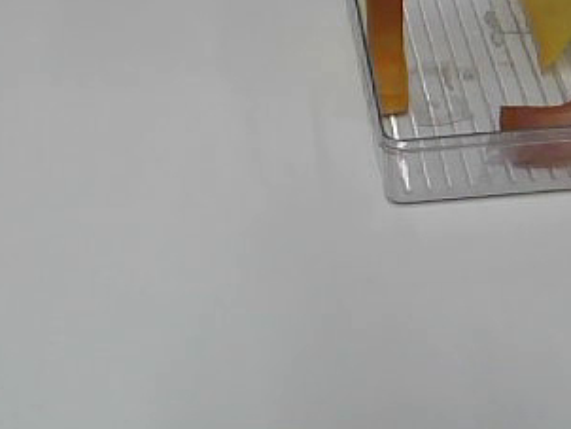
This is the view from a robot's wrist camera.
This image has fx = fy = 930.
(1) From this vantage point, how far off is point (x=566, y=176)? [mm] Just the number.
Solution: 473
(2) Give me the range from the camera to point (x=48, y=159). [mm] Just the number.
Solution: 506
(3) Which has the lower depth value, point (x=99, y=87) or point (x=288, y=358)?
Solution: point (x=288, y=358)
(4) At what distance from the camera does point (x=339, y=159) appear? [mm] Just the number.
Solution: 499
(5) How far off is point (x=439, y=172) from whoever took this picture? [mm] Just the number.
Solution: 466
